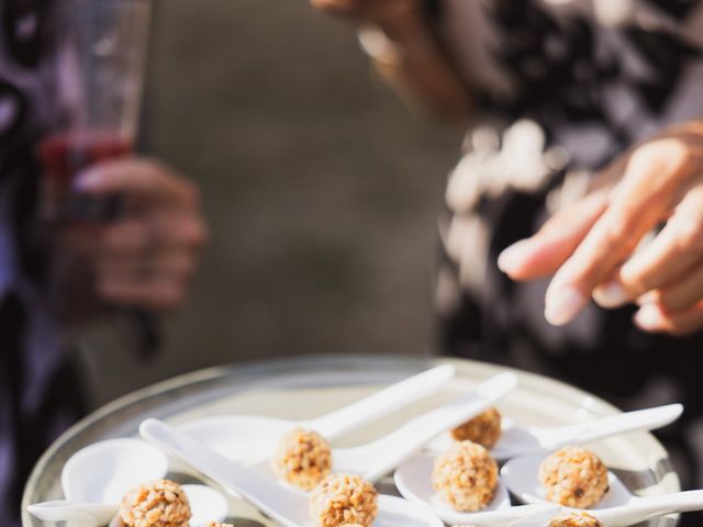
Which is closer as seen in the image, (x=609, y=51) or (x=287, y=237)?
(x=609, y=51)

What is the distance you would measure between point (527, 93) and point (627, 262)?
440mm

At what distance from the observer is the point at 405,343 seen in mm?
2338

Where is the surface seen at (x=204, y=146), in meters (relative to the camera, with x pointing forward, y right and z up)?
(3.14, -0.51, 0.41)

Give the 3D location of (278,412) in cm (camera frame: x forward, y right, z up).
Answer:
(64, -5, -11)

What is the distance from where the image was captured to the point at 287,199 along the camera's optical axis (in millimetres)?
2965

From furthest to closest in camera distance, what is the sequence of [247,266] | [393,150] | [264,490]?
[393,150] → [247,266] → [264,490]

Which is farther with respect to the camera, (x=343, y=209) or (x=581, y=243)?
(x=343, y=209)

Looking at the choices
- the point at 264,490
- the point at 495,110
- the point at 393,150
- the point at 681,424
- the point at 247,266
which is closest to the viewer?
the point at 264,490

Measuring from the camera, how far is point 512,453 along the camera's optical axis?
0.58m

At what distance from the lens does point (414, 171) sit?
313cm

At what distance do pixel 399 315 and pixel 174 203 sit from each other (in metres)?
1.48

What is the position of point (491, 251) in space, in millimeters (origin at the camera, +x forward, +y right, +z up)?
(1003, 157, 13)

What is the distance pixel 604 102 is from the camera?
91 cm

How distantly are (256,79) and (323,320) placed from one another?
1.46 metres

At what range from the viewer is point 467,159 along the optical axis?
108 cm

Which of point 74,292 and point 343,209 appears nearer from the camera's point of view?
point 74,292

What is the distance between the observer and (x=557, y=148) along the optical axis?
3.11 feet

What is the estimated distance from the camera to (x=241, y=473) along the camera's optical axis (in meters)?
0.55

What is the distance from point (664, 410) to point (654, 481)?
1.8 inches

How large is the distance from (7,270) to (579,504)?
61 centimetres

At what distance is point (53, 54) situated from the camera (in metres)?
0.88

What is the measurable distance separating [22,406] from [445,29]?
0.62 m
